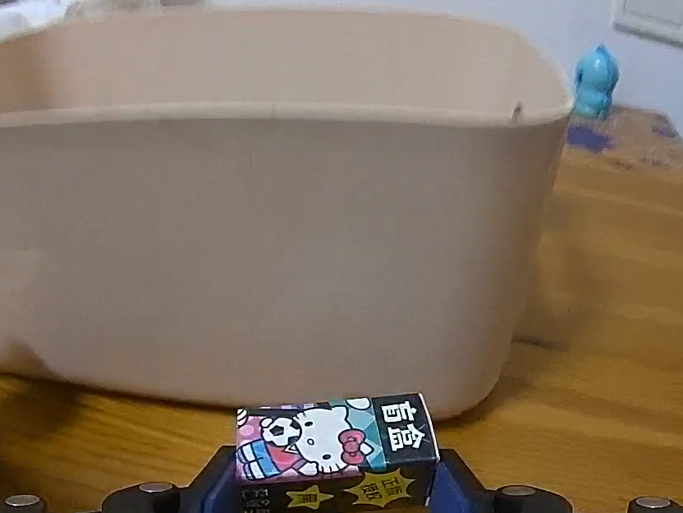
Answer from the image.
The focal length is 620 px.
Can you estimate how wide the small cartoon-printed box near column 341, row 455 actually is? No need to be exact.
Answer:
0.03 m.
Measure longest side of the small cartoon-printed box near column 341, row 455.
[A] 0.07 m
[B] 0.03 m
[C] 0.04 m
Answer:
[C] 0.04 m
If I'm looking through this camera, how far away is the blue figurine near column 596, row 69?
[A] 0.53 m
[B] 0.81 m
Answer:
[A] 0.53 m
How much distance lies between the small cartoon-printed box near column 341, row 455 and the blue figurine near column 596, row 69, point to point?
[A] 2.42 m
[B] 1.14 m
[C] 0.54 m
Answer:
[C] 0.54 m
